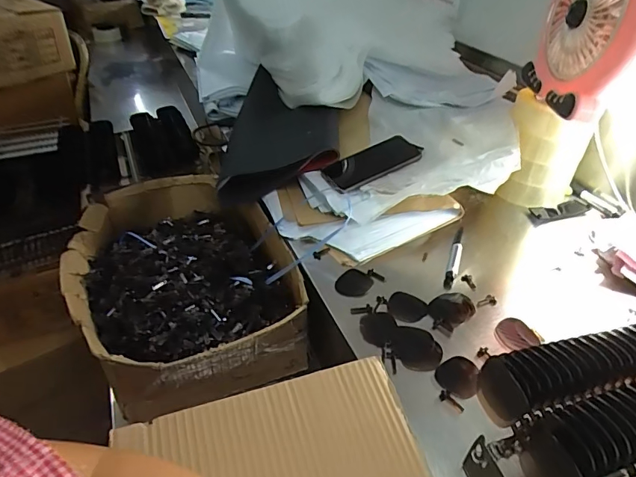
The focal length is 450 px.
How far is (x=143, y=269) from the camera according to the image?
0.720 meters

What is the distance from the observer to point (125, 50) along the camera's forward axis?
2.131 metres

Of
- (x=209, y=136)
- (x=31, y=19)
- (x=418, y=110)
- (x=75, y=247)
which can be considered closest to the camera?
(x=75, y=247)

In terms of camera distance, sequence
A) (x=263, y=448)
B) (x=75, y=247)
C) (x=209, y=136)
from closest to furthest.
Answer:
1. (x=263, y=448)
2. (x=75, y=247)
3. (x=209, y=136)

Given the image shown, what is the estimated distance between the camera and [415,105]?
0.828 m

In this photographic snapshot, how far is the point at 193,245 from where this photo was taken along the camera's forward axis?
0.768m

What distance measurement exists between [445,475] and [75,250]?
0.626 m

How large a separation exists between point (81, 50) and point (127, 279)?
1.391m

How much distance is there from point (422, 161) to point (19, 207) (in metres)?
1.019

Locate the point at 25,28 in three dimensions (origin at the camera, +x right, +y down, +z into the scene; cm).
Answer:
(-93.1, -66.6, 144.3)

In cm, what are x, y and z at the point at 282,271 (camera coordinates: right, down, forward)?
(-5.4, 5.1, 68.9)

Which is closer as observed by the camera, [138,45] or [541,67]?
[541,67]

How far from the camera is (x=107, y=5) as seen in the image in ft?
7.817

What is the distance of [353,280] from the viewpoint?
62.3 cm

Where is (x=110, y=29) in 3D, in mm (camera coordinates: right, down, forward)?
(-1026, -1032, 2233)

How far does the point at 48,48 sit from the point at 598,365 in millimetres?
1684

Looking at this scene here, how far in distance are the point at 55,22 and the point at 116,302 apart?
3.746 feet

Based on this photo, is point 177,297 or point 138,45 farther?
point 138,45

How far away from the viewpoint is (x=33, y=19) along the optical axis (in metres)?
1.407

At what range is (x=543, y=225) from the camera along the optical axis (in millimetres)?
798

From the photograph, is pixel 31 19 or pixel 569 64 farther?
pixel 31 19

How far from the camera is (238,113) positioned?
1.057 m

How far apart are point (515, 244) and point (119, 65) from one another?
2086 millimetres
